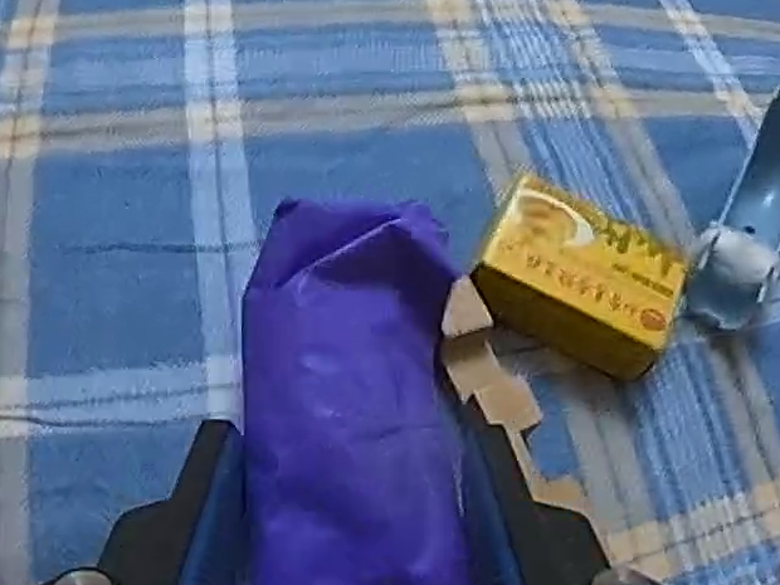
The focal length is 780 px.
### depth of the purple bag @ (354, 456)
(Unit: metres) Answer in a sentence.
The purple bag @ (354, 456) has a depth from the camera of 0.114 m.

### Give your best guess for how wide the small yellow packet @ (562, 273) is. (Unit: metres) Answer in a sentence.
The true width of the small yellow packet @ (562, 273) is 0.029 m.

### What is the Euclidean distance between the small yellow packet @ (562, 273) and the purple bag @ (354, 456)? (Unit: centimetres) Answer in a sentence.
The vector from the small yellow packet @ (562, 273) to the purple bag @ (354, 456) has a length of 5.7 cm.

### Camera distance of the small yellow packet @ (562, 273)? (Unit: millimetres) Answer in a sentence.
Seen from the camera, the small yellow packet @ (562, 273) lies at a depth of 145 mm.

